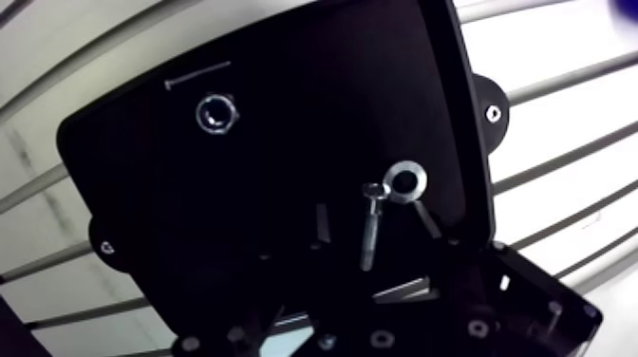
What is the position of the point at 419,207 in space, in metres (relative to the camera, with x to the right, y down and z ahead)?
(0.056, 0.012, 0.172)

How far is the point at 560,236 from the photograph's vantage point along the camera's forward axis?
209mm

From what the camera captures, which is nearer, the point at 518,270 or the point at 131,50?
the point at 518,270

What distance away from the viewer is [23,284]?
0.21 metres

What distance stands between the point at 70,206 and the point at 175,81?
0.11 metres

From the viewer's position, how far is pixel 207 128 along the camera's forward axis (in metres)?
0.16

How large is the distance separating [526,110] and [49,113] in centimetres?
26.5

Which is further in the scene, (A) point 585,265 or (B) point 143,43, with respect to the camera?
(A) point 585,265

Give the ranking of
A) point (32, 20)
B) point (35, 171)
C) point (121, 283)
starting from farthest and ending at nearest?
point (121, 283), point (35, 171), point (32, 20)

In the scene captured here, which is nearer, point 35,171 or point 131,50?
point 131,50

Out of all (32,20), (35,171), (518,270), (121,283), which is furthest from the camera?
(121,283)

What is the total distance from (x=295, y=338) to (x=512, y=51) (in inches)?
8.67

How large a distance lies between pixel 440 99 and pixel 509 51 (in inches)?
2.03

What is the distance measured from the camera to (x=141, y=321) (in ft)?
0.73

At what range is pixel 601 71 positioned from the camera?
0.545 ft

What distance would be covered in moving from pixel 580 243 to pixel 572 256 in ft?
0.04

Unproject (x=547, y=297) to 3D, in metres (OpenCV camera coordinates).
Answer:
(0.081, 0.039, 0.098)

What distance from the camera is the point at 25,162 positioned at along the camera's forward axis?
17.3 centimetres

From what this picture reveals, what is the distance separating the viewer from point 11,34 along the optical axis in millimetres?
143

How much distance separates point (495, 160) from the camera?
184mm

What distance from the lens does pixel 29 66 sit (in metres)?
0.15

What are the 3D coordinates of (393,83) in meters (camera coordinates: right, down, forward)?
(0.040, -0.045, 0.158)

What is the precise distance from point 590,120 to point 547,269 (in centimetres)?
11.2
